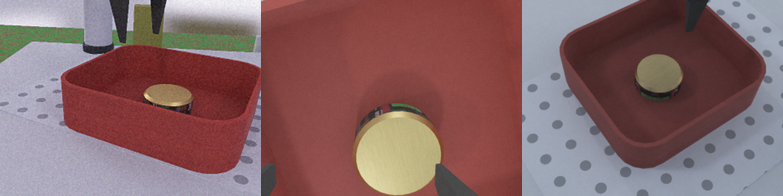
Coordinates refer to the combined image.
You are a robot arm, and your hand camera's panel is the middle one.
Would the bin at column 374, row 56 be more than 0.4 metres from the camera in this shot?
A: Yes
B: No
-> B
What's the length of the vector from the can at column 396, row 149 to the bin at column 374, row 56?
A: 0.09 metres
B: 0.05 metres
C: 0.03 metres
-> A
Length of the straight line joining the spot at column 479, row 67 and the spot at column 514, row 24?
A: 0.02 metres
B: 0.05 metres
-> B
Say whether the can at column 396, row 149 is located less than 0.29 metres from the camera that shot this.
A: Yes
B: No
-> A
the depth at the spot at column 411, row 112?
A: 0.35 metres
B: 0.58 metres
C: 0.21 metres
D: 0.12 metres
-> C
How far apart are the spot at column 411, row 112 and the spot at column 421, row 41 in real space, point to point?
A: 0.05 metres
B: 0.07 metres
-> B
